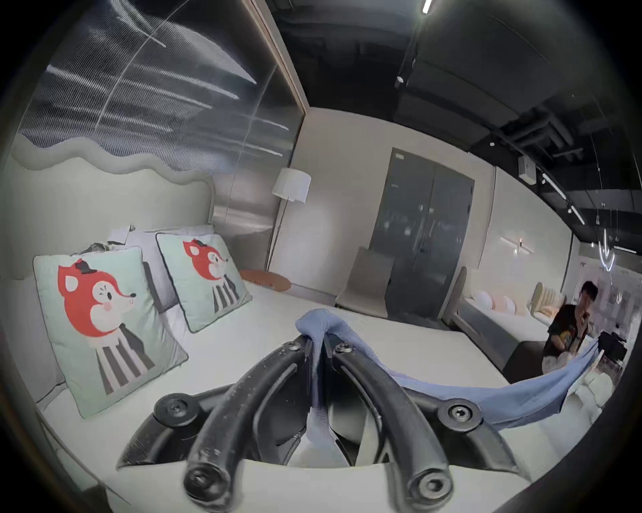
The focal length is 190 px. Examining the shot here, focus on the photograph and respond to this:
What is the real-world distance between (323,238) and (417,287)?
61.80 inches

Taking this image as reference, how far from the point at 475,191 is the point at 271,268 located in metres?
3.42

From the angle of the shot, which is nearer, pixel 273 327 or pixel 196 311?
pixel 196 311

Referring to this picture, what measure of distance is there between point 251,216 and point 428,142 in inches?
105.54

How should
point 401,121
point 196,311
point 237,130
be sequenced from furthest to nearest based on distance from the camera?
point 401,121 > point 237,130 > point 196,311

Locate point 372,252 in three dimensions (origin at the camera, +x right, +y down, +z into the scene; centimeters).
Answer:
(49.6, -3.8, 181.0)

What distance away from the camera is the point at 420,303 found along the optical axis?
2596 millimetres

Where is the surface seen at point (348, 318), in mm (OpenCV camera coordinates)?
(154, 351, 1026)

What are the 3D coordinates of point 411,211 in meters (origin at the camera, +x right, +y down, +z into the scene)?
(1.262, -0.626, 2.422)

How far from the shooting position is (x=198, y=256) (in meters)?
0.69

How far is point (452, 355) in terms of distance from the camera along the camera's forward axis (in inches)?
30.14

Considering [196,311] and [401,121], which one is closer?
[196,311]

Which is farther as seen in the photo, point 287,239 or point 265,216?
point 287,239

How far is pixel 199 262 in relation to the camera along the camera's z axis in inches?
26.67

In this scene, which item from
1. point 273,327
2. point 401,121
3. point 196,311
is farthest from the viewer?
point 401,121

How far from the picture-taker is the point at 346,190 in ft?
8.17

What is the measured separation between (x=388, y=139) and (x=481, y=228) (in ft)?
6.59

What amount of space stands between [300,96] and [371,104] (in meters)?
1.10

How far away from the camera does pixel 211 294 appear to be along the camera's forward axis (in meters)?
0.68

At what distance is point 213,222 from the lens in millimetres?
1294

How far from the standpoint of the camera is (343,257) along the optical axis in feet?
8.59

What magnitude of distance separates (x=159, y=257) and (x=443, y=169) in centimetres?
323.6

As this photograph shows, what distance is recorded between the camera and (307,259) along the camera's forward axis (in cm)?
267.0
